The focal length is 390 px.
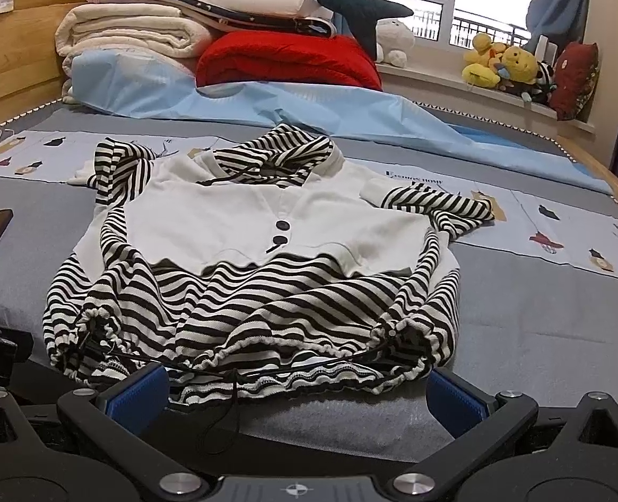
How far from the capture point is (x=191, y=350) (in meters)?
0.350

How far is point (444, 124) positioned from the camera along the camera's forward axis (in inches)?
43.12

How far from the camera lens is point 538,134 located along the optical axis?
58.43 inches

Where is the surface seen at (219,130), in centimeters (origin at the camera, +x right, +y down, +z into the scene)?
(-23.7, -32.5, 101.2)

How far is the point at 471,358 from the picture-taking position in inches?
15.94

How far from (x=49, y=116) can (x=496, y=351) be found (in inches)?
56.03

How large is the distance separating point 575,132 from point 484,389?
1.613m

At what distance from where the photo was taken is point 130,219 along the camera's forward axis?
0.562 metres

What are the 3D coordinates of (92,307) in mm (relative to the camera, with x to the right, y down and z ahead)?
(-208, 52, 341)

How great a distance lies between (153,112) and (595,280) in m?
1.218

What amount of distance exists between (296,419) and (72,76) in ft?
4.183

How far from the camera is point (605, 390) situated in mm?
363

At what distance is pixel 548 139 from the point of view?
1.468 m

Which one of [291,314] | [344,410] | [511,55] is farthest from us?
[511,55]

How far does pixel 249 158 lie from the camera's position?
683 mm

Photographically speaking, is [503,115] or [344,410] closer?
[344,410]

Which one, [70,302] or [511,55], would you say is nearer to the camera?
[70,302]

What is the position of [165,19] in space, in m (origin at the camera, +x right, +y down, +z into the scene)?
(-0.462, -0.774, 1.092)

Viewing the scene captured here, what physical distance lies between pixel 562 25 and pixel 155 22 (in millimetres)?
1977

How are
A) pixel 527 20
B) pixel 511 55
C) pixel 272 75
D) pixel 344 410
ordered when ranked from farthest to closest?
pixel 527 20 > pixel 511 55 > pixel 272 75 > pixel 344 410

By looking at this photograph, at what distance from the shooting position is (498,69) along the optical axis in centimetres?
147.7

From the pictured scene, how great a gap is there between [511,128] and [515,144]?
31.2 centimetres
